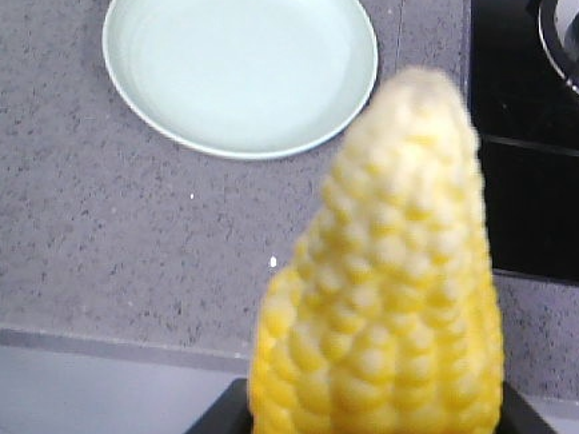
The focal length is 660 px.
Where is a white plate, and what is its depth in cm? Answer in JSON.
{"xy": [244, 60], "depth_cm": 50.3}
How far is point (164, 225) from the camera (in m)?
0.439
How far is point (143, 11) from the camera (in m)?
0.496
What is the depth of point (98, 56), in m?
0.488
